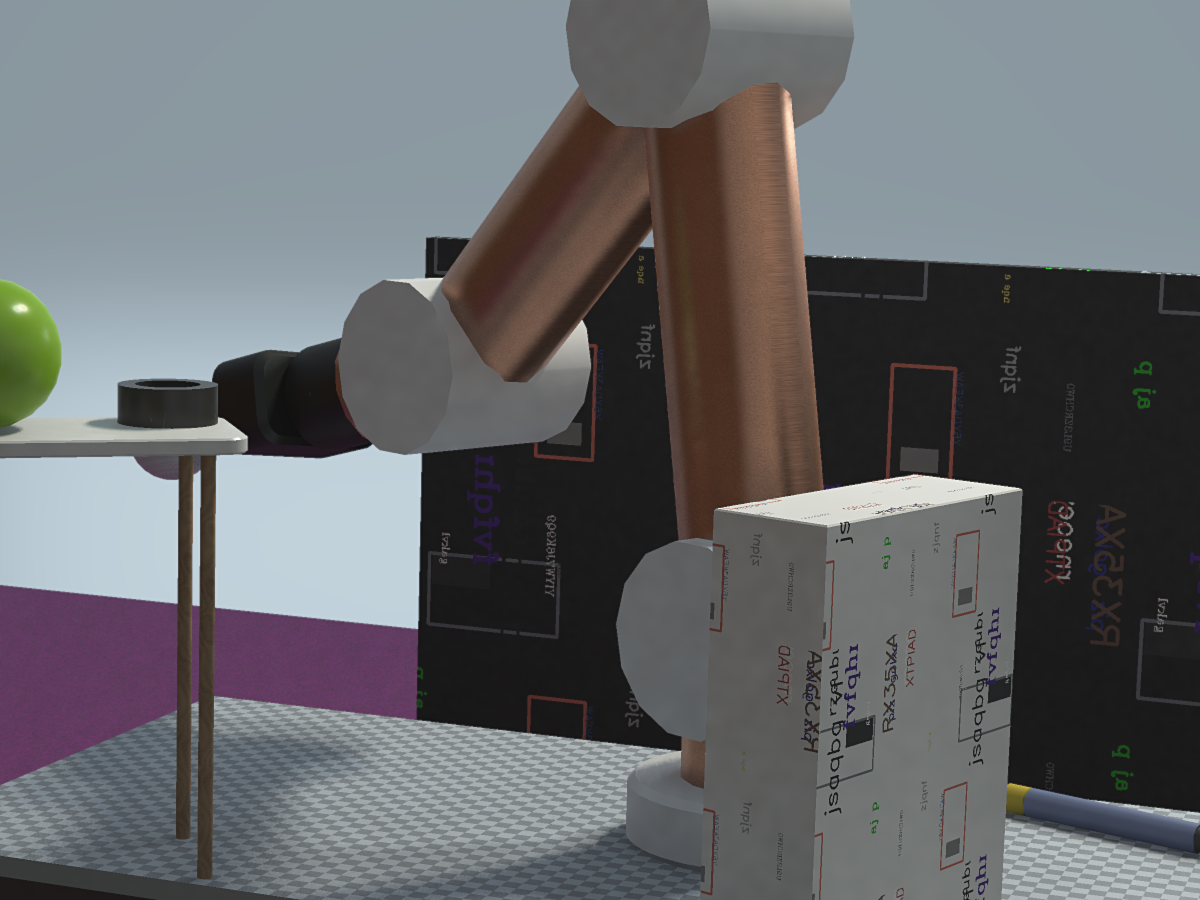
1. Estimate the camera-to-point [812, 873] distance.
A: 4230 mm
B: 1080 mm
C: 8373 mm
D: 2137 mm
B
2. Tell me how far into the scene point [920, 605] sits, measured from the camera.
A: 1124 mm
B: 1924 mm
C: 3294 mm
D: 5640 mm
A
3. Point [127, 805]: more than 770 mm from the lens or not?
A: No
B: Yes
B
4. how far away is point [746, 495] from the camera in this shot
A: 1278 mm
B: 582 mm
A
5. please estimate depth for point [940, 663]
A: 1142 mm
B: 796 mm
A
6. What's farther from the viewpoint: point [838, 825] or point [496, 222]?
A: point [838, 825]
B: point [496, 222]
B
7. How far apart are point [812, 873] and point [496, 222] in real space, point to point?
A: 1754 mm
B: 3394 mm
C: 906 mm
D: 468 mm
D
